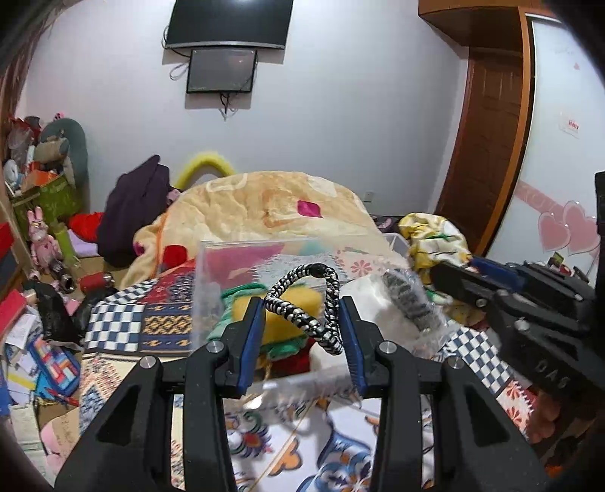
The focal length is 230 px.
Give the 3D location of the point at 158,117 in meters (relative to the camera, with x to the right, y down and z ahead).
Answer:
(-0.884, -0.777, 1.063)

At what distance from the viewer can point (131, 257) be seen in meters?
0.595

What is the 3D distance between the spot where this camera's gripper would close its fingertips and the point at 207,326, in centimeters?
9.4

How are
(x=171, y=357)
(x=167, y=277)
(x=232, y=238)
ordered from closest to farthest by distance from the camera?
(x=171, y=357) → (x=167, y=277) → (x=232, y=238)

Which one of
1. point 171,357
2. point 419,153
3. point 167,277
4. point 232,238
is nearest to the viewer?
point 171,357

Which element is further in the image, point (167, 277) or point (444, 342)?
point (167, 277)

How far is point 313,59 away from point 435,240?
1.580 metres

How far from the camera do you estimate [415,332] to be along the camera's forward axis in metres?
0.188

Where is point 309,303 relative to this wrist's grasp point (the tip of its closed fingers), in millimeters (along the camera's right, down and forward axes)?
(5, 9, 36)

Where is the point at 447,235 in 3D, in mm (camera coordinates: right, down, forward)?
(96, -6, 132)

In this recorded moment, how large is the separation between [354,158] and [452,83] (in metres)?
1.393

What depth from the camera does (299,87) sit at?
1252 mm

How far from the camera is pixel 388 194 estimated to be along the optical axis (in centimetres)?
196.9

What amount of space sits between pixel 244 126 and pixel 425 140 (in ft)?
5.157

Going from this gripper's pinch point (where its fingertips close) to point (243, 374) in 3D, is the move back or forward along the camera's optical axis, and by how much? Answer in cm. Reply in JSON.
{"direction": "back", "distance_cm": 6.1}

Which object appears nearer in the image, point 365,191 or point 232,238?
point 232,238

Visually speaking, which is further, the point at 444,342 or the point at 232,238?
the point at 232,238

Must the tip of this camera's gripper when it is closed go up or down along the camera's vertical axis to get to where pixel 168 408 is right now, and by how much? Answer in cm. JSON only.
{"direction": "down", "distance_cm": 2.4}

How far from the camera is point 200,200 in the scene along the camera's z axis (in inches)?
27.67

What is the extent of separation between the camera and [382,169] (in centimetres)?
179.4

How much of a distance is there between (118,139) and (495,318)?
172.1 cm

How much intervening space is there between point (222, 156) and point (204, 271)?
1.356 metres

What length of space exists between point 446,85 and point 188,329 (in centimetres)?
250.9

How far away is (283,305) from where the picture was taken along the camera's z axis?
11.6cm

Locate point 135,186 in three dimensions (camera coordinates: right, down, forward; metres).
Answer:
(-0.593, -0.205, 0.646)

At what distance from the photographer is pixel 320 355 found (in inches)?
6.68

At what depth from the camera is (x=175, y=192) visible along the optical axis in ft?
2.581
